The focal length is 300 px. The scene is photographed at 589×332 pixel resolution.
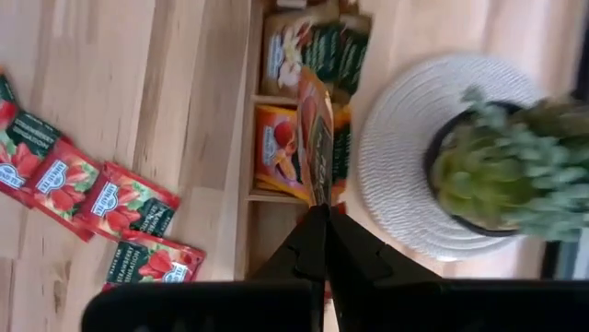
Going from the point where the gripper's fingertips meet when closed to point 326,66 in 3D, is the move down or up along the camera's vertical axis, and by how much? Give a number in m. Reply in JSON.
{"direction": "up", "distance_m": 0.089}

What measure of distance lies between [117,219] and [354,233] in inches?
10.38

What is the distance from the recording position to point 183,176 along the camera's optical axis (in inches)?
10.94

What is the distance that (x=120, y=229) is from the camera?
0.27 m

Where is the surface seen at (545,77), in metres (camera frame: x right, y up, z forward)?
(0.240, 0.086, 0.287)

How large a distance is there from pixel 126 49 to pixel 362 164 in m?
0.24

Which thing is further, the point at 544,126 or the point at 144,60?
the point at 144,60

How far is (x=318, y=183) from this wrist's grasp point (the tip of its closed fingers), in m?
0.01

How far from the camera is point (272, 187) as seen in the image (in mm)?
236

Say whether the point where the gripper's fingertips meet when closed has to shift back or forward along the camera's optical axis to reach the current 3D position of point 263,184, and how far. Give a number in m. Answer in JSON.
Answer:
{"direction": "forward", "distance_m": 0.130}

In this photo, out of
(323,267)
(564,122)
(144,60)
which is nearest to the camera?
(323,267)

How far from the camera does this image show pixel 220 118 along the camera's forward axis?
10.91 inches

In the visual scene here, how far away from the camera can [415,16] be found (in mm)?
280

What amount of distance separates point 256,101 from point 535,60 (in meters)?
0.27

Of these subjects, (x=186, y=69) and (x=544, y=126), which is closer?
(x=544, y=126)

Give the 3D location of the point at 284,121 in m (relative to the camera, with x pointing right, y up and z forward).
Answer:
(-0.010, 0.035, 0.227)

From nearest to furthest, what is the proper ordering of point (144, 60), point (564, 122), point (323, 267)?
point (323, 267), point (564, 122), point (144, 60)

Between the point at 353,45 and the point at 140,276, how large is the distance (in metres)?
0.27

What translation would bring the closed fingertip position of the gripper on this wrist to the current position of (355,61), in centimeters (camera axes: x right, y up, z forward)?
(2.9, 9.2, 9.8)

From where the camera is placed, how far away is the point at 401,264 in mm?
64

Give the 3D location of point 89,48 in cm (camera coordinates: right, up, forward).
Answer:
(-19.0, 10.8, 27.0)

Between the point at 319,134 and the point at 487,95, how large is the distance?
240 millimetres

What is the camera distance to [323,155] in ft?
0.37

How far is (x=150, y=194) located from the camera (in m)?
0.27

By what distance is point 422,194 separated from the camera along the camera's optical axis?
27.9 centimetres

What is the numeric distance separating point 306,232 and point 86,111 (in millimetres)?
282

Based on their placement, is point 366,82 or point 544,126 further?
point 366,82
